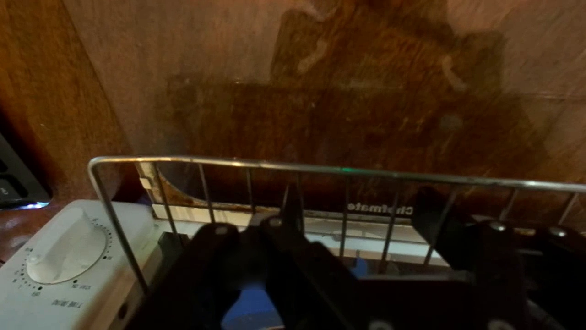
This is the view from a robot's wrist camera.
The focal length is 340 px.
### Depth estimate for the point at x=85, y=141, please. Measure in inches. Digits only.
8.9

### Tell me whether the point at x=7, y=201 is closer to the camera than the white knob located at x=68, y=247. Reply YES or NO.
NO

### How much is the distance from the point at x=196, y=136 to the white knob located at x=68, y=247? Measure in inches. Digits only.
3.7

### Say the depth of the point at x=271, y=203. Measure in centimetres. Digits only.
23.6

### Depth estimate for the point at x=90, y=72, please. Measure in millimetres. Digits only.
192

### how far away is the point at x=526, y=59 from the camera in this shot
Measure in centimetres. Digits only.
15.6

